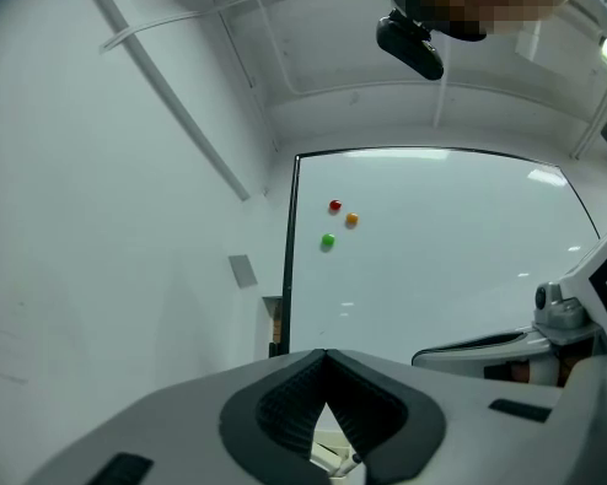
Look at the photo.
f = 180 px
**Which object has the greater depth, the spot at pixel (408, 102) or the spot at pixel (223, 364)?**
the spot at pixel (408, 102)

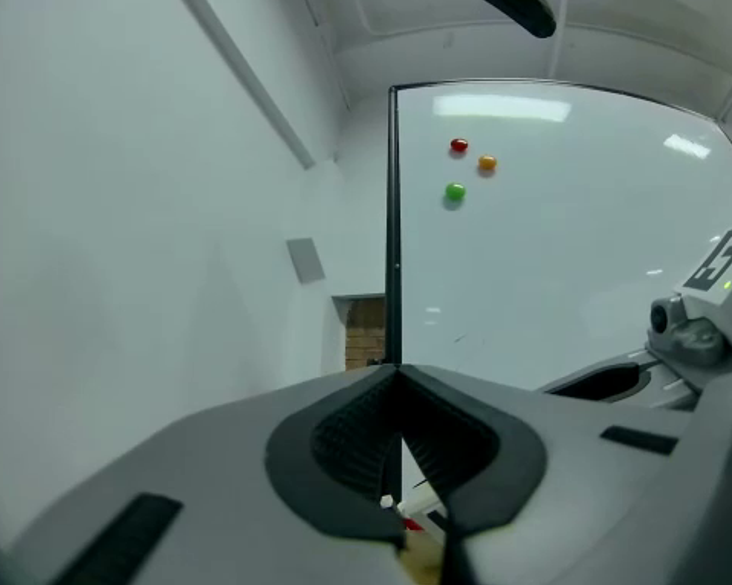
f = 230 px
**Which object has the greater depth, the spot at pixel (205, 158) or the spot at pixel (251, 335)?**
the spot at pixel (251, 335)

